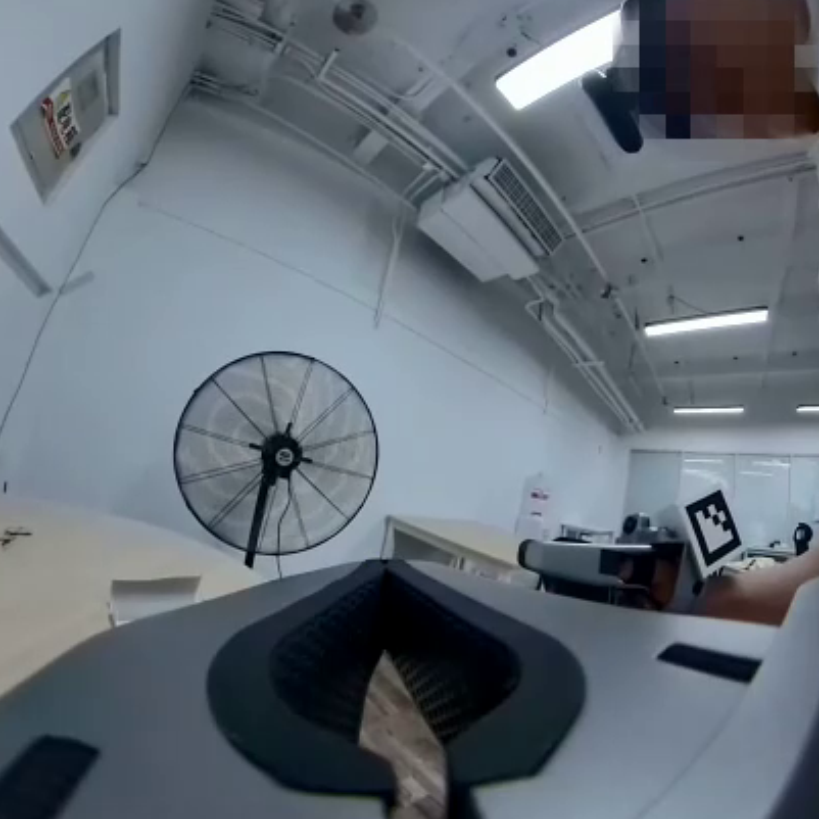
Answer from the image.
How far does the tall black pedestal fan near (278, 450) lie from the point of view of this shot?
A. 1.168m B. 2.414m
A
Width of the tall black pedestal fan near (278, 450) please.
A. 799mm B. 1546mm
A
